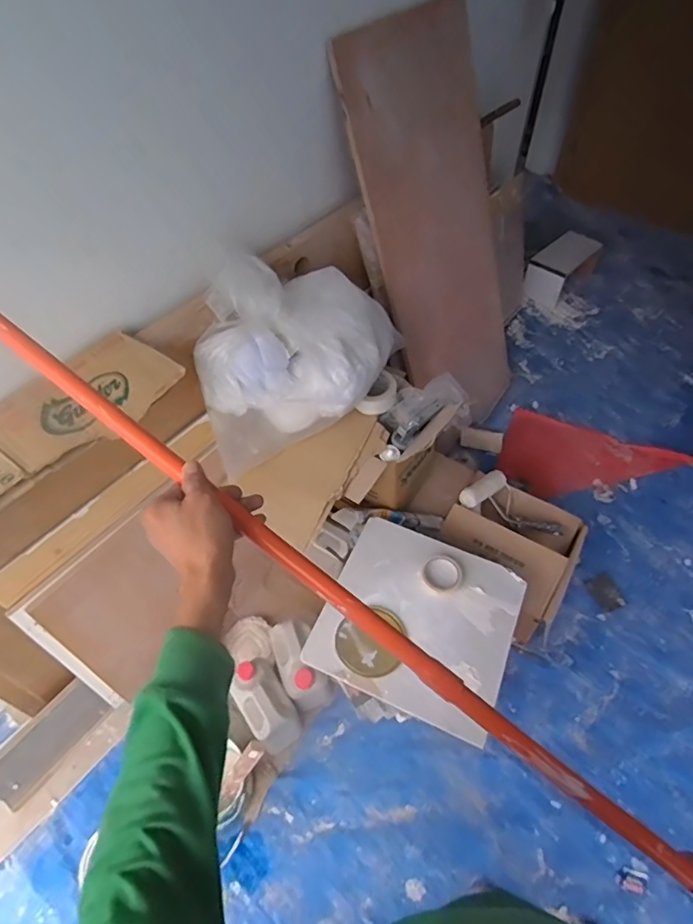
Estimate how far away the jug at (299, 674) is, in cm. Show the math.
Edge pixels: (283, 622), (319, 709)
Real span: about 23.9 cm
Span in the image = sqrt((319 - 283)^2 + (709 - 622)^2) = 94 px
Focal length: about 540 px
Depth = focal length * real span / span in the image = 540 * 23.9 / 94 = 137.3 cm
